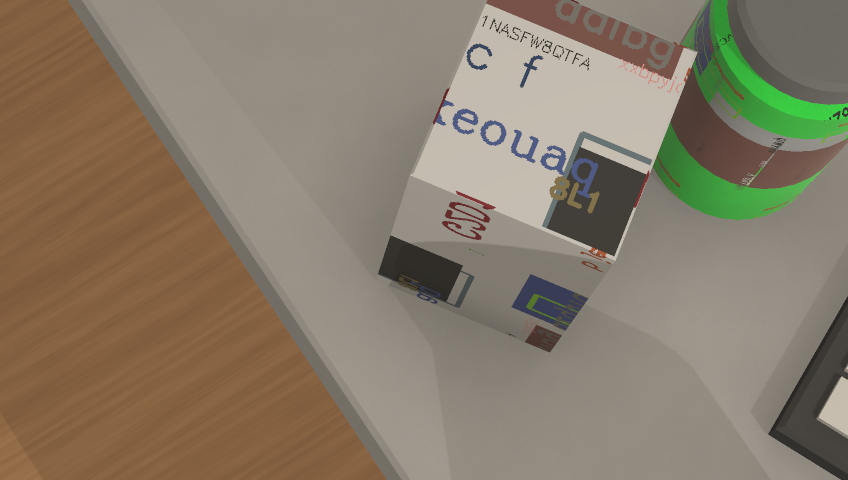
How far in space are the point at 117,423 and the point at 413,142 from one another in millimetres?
796

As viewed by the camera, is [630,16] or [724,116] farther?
[630,16]

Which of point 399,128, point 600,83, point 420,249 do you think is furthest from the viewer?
point 399,128

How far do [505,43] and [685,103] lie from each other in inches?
3.41

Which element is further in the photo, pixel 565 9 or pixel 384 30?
pixel 384 30

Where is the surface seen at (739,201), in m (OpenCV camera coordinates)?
(0.102, -0.013, 0.754)

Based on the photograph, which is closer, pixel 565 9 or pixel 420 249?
pixel 565 9

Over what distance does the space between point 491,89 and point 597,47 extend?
0.109 feet

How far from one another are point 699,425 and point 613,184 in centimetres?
14.0

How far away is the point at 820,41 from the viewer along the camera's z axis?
655 mm

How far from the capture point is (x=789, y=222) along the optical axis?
78.2 centimetres

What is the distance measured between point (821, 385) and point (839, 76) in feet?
0.455

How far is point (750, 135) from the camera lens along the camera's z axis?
2.283ft

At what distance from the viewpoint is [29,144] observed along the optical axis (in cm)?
157.5

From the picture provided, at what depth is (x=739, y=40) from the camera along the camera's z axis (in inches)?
26.07

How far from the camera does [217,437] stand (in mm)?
1536

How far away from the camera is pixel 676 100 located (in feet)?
2.159

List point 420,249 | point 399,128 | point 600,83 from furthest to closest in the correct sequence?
point 399,128
point 420,249
point 600,83

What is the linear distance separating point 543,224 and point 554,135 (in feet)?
0.086

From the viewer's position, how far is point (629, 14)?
2.612 feet

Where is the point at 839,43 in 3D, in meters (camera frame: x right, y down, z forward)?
(0.117, -0.055, 0.655)

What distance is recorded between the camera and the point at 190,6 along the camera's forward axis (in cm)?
78.1

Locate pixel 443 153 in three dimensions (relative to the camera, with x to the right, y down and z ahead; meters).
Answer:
(0.005, -0.024, 0.647)
